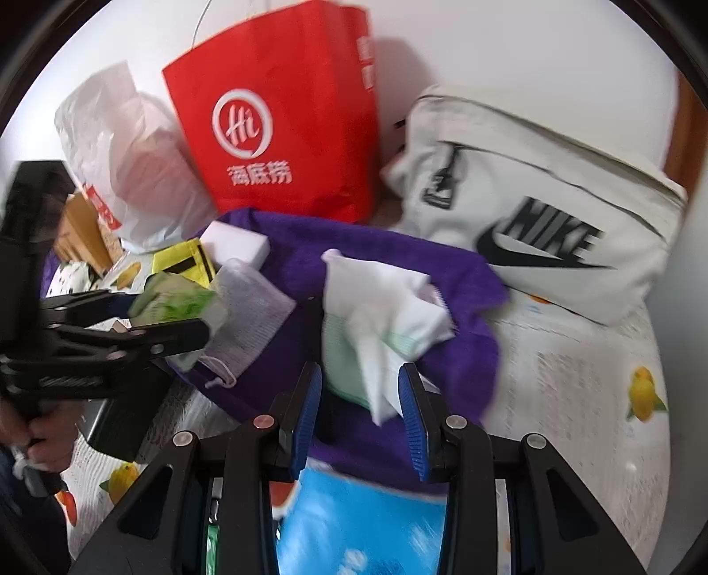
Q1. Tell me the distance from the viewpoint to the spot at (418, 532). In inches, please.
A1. 3.8 inches

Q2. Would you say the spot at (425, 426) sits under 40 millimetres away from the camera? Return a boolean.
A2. False

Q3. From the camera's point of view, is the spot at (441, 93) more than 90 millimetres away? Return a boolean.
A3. True

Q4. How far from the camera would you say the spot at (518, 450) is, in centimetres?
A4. 6.5 centimetres

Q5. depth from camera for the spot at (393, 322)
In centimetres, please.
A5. 19.9 centimetres

